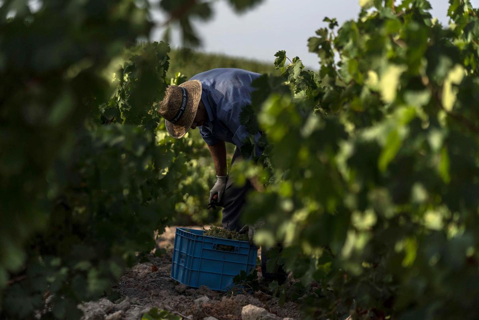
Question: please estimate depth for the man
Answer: ~477 cm

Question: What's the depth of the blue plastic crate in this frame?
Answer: ~434 cm

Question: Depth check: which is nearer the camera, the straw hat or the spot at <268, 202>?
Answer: the spot at <268, 202>

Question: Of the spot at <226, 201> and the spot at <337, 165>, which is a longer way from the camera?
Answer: the spot at <226, 201>

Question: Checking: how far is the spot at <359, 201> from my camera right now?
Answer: ~255 cm

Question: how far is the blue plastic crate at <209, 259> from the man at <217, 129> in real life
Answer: ~89 cm

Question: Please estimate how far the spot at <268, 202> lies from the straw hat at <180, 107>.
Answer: ~204 cm

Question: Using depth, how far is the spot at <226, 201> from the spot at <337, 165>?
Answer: ~252 cm

